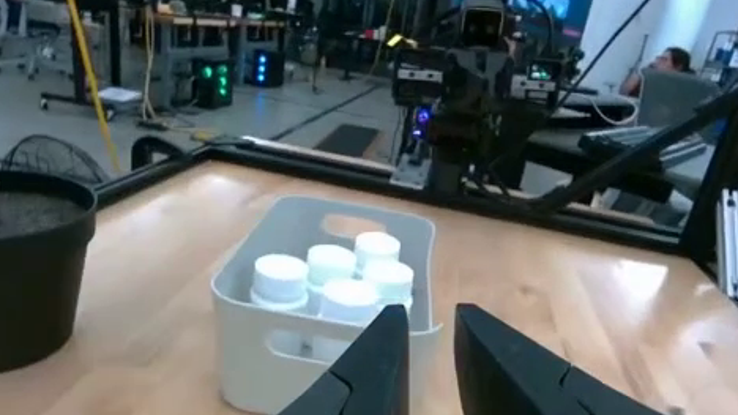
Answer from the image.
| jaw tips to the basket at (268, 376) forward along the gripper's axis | 0.160 meters |
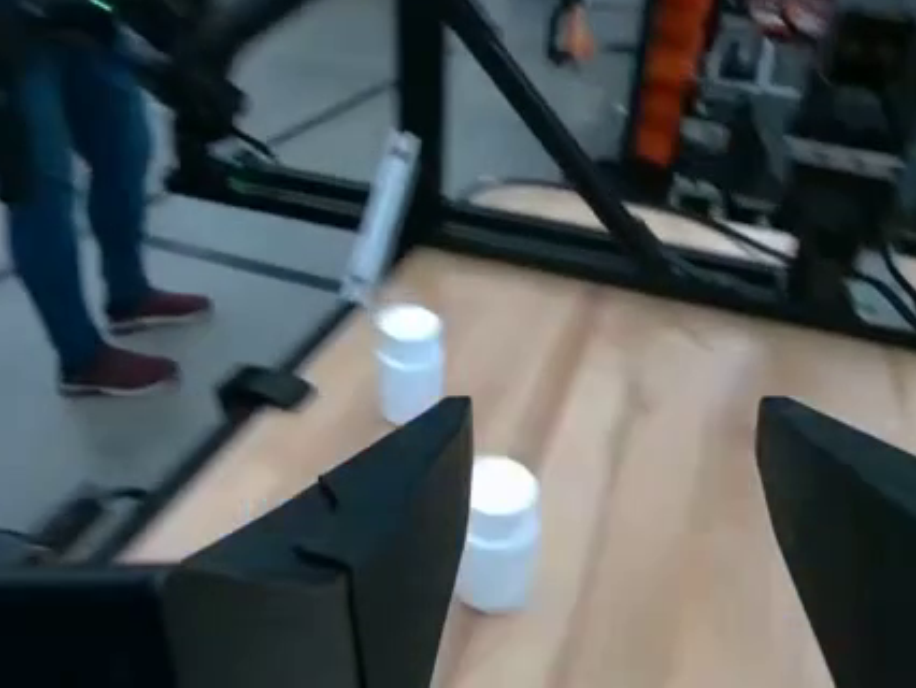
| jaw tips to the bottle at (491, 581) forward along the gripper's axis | 0.166 meters |
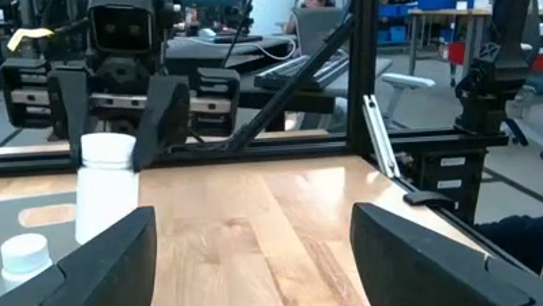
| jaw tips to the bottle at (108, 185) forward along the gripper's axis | 0.156 meters |
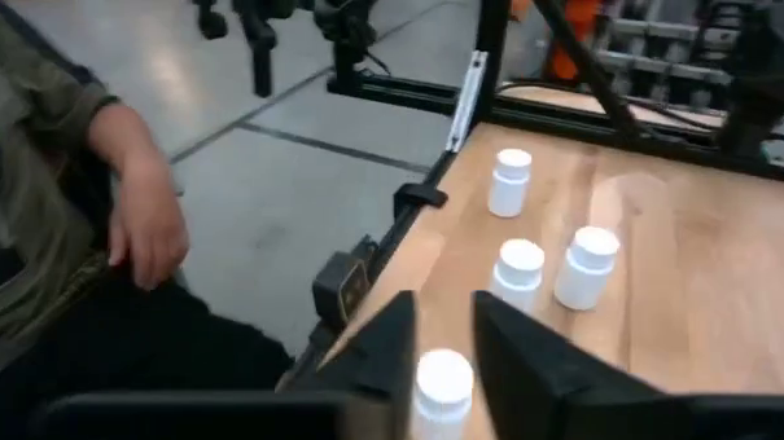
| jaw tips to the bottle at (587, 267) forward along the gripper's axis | 0.221 meters |
